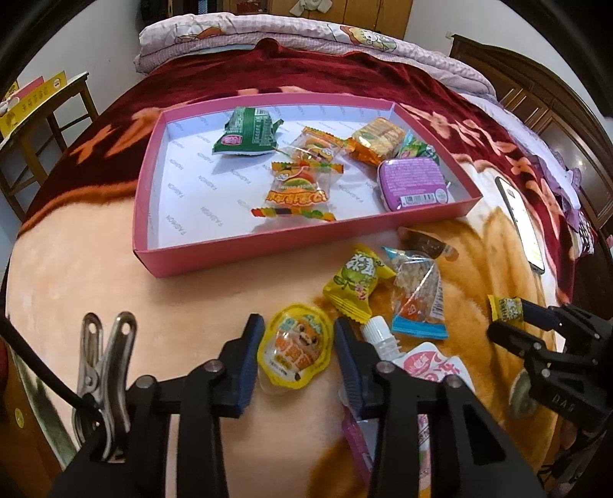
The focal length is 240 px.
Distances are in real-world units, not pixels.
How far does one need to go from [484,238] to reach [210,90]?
42.5cm

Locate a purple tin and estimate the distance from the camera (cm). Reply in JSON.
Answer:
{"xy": [412, 184], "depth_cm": 15.8}

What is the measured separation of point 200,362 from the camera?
0.362ft

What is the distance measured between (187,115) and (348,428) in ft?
0.923

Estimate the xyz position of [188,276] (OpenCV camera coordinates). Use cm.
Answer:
(-6.6, 0.9, 13.3)

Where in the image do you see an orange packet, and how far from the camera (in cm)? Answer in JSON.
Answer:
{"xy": [377, 140], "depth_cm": 18.6}

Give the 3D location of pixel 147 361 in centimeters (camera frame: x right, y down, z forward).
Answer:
(-8.5, 5.7, 10.5)

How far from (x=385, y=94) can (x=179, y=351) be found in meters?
0.542

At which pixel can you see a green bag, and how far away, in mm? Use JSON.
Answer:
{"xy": [247, 132], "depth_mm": 160}

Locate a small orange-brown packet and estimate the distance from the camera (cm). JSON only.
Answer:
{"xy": [425, 243], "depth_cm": 14.0}

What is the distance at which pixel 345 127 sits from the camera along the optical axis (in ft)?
0.762

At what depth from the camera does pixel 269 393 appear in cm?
10.7

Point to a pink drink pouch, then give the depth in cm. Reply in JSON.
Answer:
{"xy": [433, 368], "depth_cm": 9.9}

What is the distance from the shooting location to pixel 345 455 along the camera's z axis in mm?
92

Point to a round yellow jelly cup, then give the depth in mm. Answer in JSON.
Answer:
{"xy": [294, 345], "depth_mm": 106}

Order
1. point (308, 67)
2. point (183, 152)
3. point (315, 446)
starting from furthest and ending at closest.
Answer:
1. point (308, 67)
2. point (183, 152)
3. point (315, 446)

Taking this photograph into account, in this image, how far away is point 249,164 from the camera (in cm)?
18.1

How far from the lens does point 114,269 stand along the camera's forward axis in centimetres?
12.8

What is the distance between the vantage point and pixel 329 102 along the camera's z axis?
0.728 ft

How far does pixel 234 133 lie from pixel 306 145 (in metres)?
0.057

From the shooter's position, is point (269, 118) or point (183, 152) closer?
point (269, 118)

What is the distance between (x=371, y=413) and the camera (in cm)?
6.3

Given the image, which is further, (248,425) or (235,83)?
(235,83)
